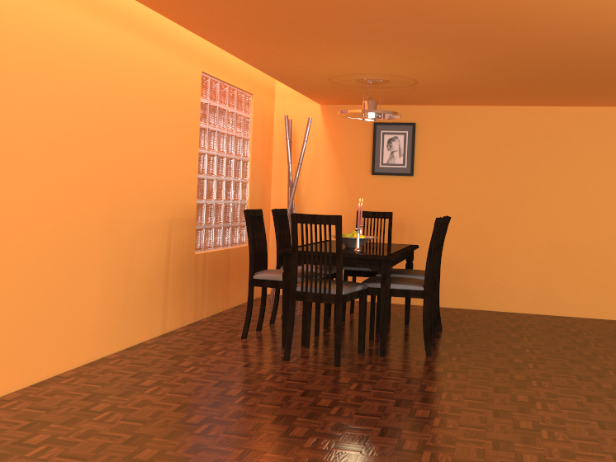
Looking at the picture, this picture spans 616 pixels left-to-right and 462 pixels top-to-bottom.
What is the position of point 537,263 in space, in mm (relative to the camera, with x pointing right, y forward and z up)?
(1889, 6038, -268)

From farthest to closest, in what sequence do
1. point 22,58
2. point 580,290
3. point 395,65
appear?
point 580,290 → point 395,65 → point 22,58

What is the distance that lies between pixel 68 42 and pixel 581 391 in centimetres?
297

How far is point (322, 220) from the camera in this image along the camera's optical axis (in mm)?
3856

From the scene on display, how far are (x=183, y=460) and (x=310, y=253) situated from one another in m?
1.92

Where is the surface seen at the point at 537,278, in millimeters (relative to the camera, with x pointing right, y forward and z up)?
(1895, 6038, -390)

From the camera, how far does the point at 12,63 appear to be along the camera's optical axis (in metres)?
3.04

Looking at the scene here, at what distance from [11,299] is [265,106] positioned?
3.57 meters

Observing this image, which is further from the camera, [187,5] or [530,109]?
[530,109]

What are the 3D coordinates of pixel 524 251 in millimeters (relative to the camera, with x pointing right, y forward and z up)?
(1794, 6058, -166)

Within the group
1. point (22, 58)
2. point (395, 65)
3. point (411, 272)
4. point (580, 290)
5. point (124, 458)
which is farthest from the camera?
point (580, 290)

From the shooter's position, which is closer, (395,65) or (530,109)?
(395,65)

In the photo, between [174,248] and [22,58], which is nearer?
[22,58]

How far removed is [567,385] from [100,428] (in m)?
2.27

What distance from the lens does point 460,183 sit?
617 cm

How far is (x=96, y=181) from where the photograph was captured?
12.2ft

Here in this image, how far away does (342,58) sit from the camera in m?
4.30

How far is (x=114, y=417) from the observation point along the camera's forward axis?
113 inches

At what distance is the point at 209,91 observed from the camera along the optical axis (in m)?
5.11

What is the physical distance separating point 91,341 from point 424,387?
170 cm

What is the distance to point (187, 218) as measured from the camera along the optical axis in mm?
4836

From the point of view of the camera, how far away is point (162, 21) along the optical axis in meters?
4.33

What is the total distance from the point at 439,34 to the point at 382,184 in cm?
283
